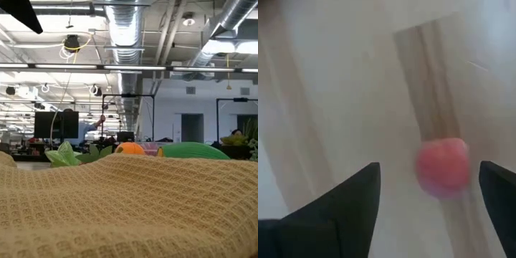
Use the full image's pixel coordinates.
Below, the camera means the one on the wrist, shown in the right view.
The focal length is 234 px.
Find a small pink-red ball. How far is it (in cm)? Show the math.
Pixel: (443, 166)
Endpoints: (440, 139), (444, 198)
Size in pixels = sqrt((444 - 440)**2 + (198 - 139)**2) = 59 px
Actual size ~ 3.3 cm
Distance from the camera = focal length * actual size / size in pixels = 234 * 3.3 / 59 = 13.1 cm
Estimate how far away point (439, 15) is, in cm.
11.0
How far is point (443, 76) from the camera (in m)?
0.115
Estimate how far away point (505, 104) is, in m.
0.114
